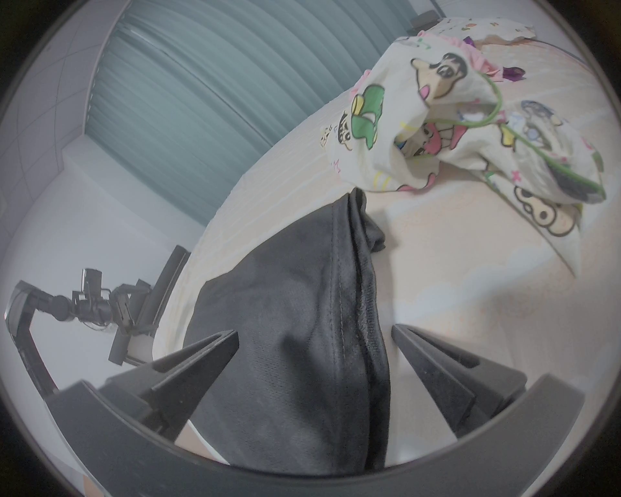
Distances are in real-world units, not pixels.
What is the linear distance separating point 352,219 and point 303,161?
0.321 metres

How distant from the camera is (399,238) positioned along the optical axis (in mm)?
111

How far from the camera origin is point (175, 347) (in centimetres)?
30.2

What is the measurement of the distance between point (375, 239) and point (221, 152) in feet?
6.064

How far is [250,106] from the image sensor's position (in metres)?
1.084

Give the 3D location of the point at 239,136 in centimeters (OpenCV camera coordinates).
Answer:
(-64.8, -103.0, 128.8)

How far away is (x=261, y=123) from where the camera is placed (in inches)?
47.35

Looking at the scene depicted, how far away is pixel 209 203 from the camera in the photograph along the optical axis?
1.900 meters

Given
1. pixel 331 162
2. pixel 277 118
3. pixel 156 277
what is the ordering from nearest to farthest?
1. pixel 331 162
2. pixel 277 118
3. pixel 156 277

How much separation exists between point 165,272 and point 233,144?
66.38 inches

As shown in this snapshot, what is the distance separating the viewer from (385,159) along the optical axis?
0.101 metres

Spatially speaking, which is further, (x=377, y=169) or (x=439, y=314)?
(x=377, y=169)

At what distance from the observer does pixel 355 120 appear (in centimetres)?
10.9

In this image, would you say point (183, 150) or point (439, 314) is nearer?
point (439, 314)

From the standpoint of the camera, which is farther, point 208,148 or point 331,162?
point 208,148

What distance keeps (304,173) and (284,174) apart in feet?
0.374

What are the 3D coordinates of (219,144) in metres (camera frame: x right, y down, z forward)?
(-0.873, -1.004, 1.336)

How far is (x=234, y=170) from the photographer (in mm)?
1560

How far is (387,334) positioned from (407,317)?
1.5 cm

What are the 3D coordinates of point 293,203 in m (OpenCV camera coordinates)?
(-0.027, -0.072, 0.260)

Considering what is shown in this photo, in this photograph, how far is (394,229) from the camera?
0.118m

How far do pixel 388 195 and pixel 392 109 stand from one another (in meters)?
0.075

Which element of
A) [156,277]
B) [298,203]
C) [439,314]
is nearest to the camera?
[439,314]
